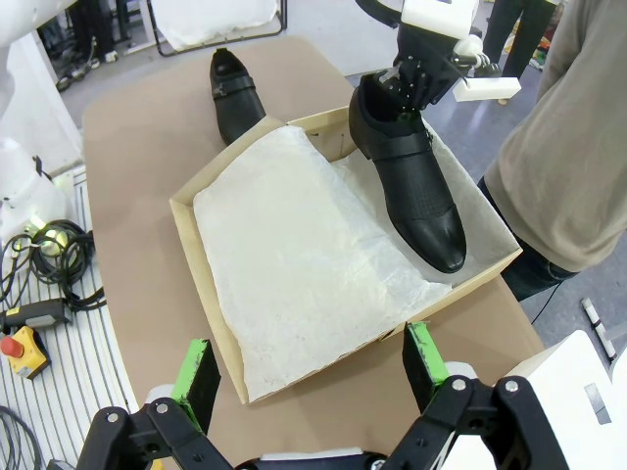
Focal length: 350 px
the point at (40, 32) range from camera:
77 in
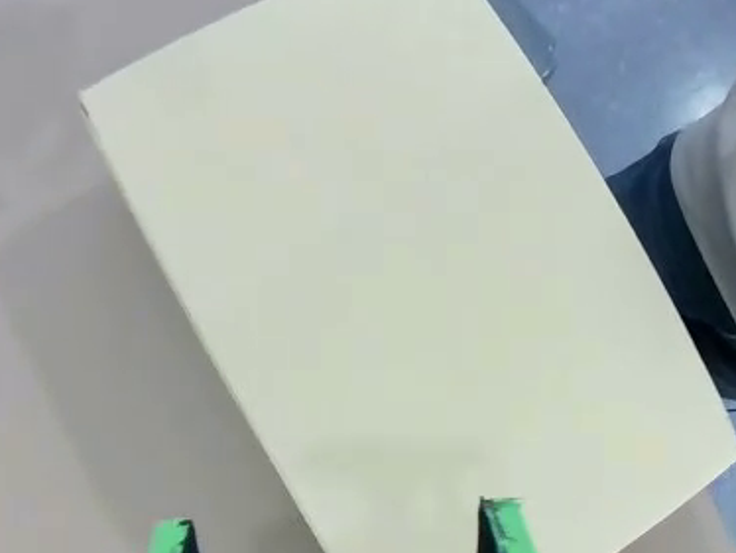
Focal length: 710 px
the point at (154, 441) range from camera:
16 in
